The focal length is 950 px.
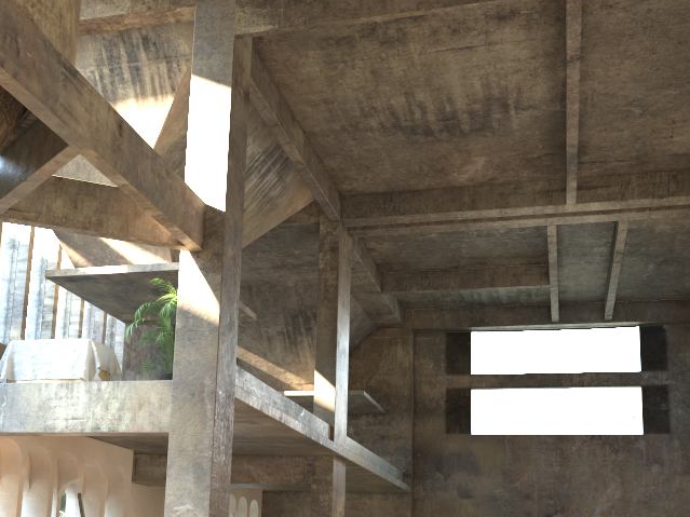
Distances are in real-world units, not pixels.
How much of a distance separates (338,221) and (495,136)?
13.3ft

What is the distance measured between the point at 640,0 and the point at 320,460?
10.0 metres

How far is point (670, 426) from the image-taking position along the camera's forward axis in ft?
87.1

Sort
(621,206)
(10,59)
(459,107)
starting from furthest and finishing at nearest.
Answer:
1. (621,206)
2. (459,107)
3. (10,59)

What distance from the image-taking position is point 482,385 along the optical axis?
28.0 m

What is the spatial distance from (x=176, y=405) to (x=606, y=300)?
55.6 feet

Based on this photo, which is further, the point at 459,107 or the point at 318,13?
the point at 459,107

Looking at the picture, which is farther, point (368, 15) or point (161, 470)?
point (161, 470)

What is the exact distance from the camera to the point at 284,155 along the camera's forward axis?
1819 cm

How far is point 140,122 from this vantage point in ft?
48.6

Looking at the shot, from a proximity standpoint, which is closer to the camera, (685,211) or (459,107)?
(459,107)

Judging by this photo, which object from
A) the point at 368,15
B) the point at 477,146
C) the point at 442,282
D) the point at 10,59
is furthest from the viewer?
the point at 442,282

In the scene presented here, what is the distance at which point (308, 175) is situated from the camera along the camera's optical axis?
18.1 metres

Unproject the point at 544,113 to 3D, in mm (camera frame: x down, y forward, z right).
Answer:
(-2412, 16891, 3364)

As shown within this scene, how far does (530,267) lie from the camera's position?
2464cm

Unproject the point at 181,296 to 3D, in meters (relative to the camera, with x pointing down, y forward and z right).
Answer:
(0.49, 12.42, -2.15)

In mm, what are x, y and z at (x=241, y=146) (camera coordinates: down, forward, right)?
(-1553, 13474, -1457)

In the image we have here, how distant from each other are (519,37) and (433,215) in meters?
5.84

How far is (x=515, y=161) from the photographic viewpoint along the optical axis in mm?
18719

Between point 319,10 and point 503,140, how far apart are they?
226 inches

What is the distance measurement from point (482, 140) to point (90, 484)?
975cm

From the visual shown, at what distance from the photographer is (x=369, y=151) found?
60.2ft

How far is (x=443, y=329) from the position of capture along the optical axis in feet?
94.0
